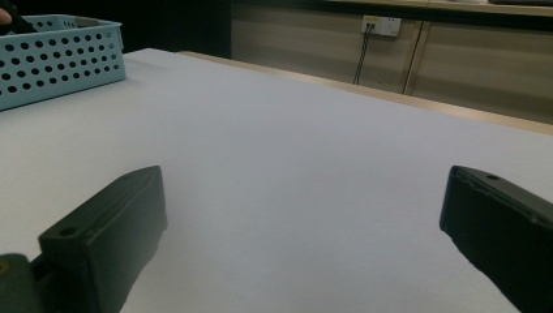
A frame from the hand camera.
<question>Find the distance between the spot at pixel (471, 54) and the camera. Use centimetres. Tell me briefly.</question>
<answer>The distance from the camera to the spot at pixel (471, 54) is 123.8 cm.</answer>
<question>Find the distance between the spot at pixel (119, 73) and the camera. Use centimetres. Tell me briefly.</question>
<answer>The distance from the camera to the spot at pixel (119, 73) is 45.4 cm.</answer>
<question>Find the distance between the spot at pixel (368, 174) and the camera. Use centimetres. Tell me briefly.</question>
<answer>The distance from the camera to the spot at pixel (368, 174) is 26.2 cm.</answer>
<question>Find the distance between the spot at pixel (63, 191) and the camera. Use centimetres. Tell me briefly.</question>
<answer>The distance from the camera to the spot at pixel (63, 191) is 22.9 cm.</answer>
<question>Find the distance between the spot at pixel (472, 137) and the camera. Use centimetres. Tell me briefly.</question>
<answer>The distance from the camera to the spot at pixel (472, 137) is 32.6 cm.</answer>
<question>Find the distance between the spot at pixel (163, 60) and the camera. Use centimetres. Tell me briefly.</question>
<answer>The distance from the camera to the spot at pixel (163, 60) is 57.0 cm.</answer>
